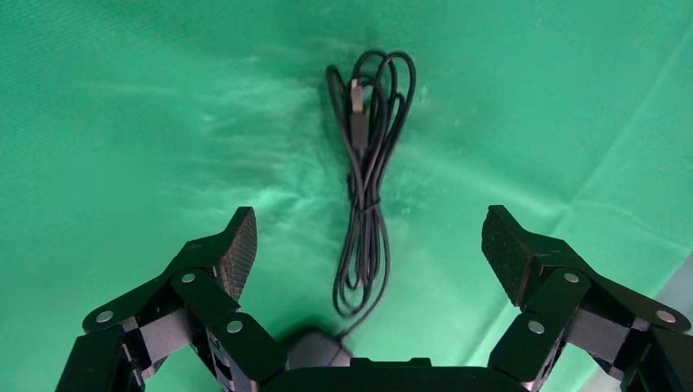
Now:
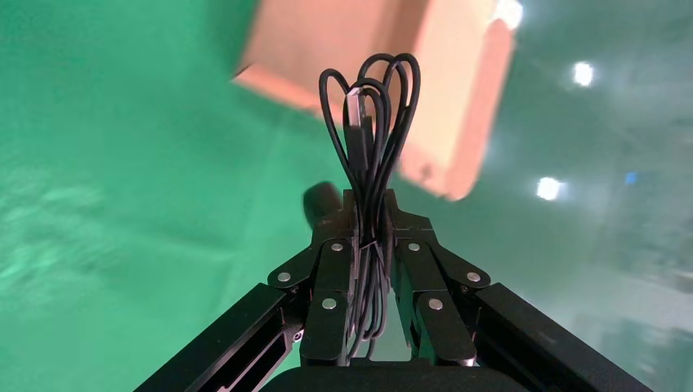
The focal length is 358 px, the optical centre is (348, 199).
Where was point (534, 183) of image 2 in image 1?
out of view
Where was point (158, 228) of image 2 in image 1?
[489, 158]
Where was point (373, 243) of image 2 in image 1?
moved
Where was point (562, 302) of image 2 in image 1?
out of view
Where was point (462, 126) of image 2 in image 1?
out of view
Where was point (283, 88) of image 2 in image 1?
out of view
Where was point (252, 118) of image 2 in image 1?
out of view
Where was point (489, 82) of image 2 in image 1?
out of view
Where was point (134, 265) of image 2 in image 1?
[448, 214]
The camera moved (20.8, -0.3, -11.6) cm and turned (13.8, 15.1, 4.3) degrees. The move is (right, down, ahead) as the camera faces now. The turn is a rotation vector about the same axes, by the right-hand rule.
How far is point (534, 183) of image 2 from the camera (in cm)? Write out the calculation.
Match in image 1: out of view, so can't triangulate
Estimated depth ≈ 63.0 cm
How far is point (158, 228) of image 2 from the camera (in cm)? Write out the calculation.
Match in image 1: (489, 158)
Lens distortion: small
Without the rotation = (489, 158) rotated by (-13.8, -15.1, -4.3) degrees = (388, 239)
Parallax in x = 388 - 158 = 230 px
Pixels from centre = 388 - 348 = 40 px
Depth = (focal length * move right - pixels from centre * move ahead) / parallax = (358 * 20.8 - 40 * (-11.6)) / 230 = (7446.4 - (-464)) / 230 = 7910.4 / 230 = 34.4 cm
